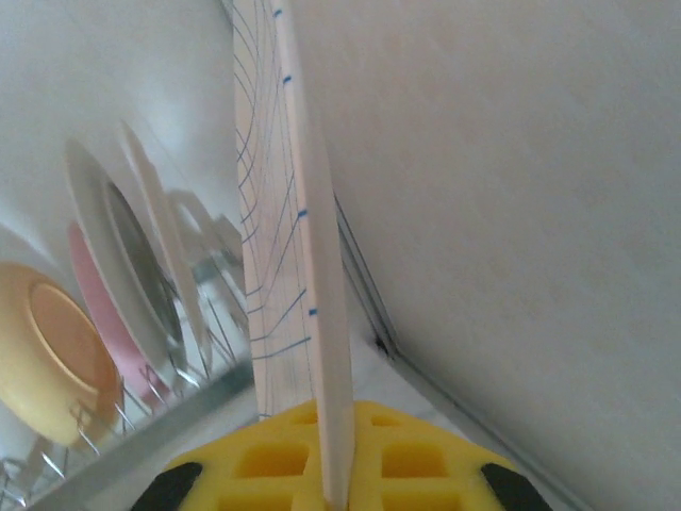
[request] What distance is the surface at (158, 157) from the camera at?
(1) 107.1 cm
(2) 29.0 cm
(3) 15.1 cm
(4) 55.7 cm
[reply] 4
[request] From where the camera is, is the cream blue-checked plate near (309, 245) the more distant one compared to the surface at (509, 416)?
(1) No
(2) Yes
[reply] 1
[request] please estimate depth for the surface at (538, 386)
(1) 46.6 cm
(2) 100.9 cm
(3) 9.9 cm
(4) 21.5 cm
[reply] 1
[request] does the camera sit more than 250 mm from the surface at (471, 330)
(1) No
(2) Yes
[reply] 2
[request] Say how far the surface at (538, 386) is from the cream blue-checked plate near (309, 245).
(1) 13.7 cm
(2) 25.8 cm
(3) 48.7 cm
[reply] 3
